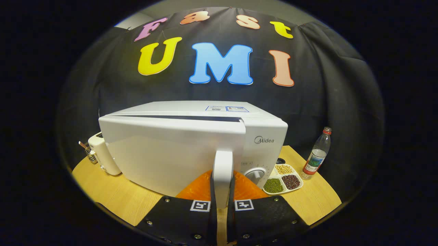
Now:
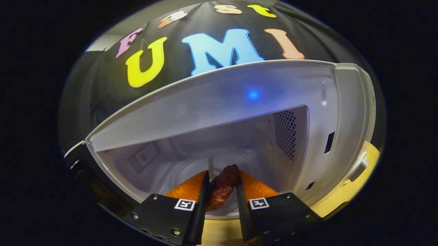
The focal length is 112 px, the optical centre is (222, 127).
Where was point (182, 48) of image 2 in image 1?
[190, 53]
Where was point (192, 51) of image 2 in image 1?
[196, 58]
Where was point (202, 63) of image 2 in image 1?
[200, 72]
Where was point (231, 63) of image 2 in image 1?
[223, 77]
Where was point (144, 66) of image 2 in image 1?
[155, 59]
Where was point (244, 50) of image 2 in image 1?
[239, 69]
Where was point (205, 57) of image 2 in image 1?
[205, 67]
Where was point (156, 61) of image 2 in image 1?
[166, 58]
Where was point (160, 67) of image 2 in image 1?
[167, 65]
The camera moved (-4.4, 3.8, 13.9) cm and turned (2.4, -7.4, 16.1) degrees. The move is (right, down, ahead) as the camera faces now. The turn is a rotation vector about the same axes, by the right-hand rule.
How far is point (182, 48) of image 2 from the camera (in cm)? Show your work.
In image 1: (190, 53)
Lens distortion: too large to triangulate
Depth by eye ≈ 37.2 cm
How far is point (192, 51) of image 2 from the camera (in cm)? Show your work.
In image 1: (196, 58)
Lens distortion: too large to triangulate
Depth by eye ≈ 37.8 cm
